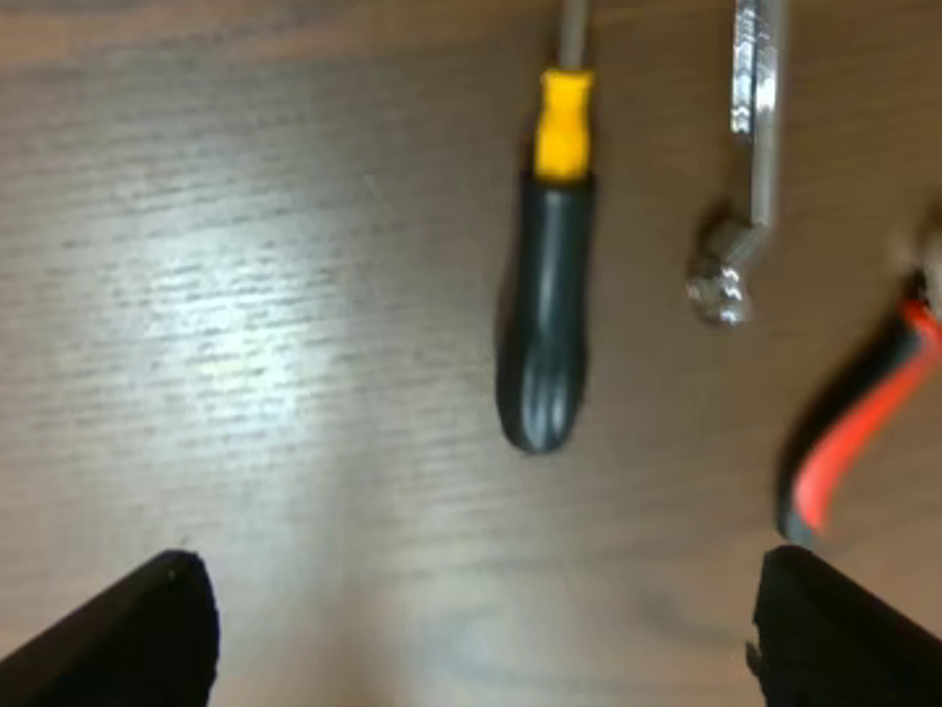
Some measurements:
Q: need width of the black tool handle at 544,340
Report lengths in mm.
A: 18 mm
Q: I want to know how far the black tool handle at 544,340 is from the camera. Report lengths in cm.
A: 20.6 cm
